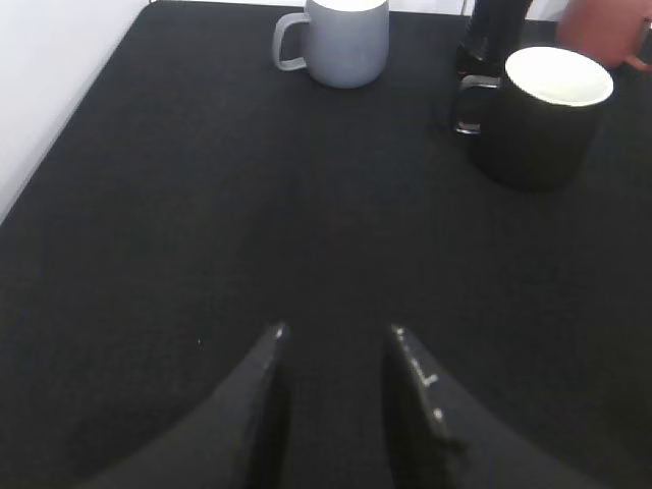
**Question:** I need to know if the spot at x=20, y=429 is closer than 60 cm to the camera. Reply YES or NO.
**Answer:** YES.

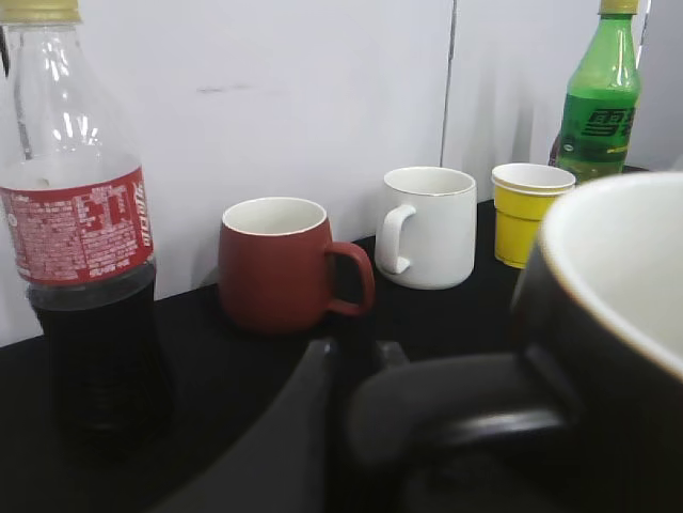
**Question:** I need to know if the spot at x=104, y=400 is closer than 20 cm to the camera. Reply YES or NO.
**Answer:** NO.

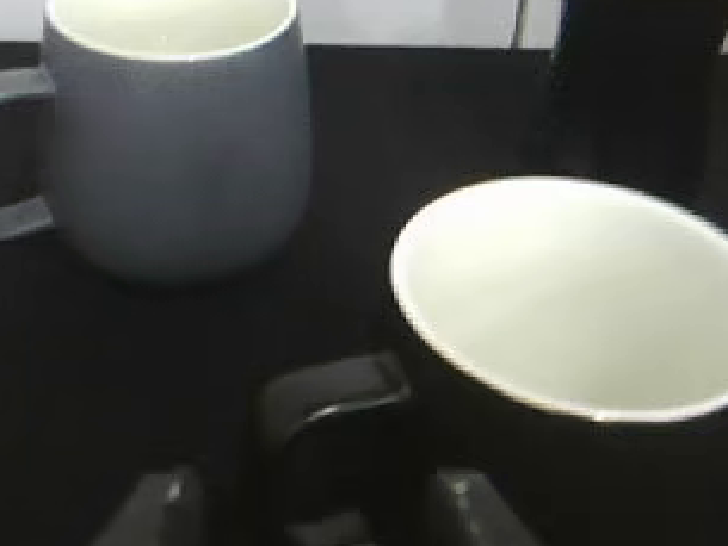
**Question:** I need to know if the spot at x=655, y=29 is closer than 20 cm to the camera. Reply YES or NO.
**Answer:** NO.

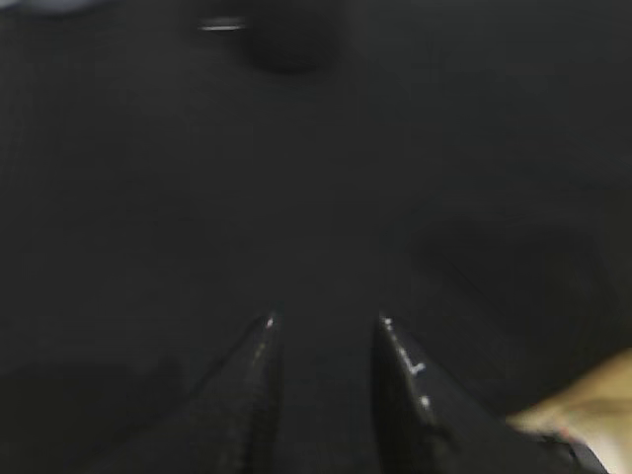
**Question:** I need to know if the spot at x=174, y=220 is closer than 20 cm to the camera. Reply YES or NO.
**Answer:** NO.

